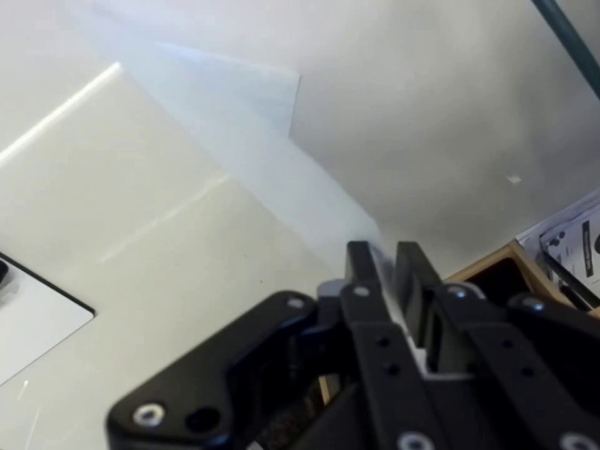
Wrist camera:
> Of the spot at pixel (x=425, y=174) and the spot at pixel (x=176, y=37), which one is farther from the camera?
The spot at pixel (x=425, y=174)
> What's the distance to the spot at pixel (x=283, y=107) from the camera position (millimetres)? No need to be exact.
356 millimeters
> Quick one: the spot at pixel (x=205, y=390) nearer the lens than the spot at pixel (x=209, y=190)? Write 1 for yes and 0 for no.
1
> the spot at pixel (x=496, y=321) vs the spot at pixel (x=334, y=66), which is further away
The spot at pixel (x=334, y=66)
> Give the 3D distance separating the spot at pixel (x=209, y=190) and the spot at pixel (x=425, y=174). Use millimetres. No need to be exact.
190 millimeters
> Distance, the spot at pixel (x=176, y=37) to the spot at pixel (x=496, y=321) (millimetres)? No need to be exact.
291 millimeters
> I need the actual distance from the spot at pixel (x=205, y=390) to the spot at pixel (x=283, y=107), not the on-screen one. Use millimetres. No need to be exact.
294 millimeters
